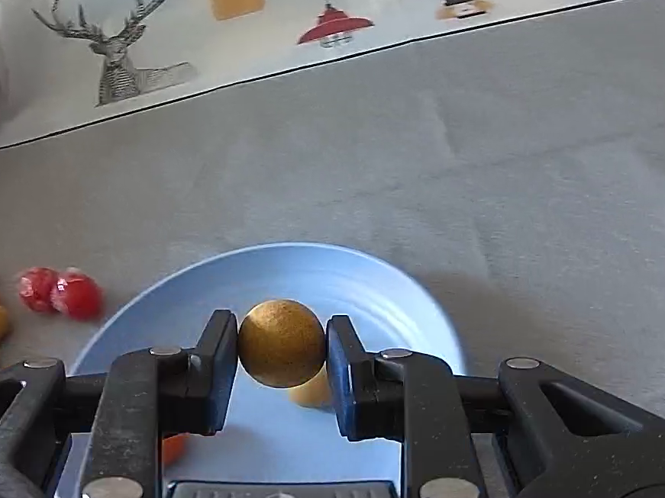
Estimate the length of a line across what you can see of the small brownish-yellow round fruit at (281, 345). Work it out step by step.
Real span ≈ 2.2 cm
Edge pixels: (281, 299), (281, 387)
Span in pixels = 387 - 299 = 88 px
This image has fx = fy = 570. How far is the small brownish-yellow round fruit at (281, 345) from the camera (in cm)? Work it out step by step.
Distance from the camera = focal length × real span / span in pixels = 570 × 2.2 / 88 = 14.2 cm
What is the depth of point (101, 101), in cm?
61.3
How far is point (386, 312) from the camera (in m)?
0.275
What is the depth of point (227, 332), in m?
0.126
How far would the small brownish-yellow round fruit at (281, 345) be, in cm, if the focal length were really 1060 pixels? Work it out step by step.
Distance from the camera = focal length × real span / span in pixels = 1060 × 2.2 / 88 = 26.5 cm
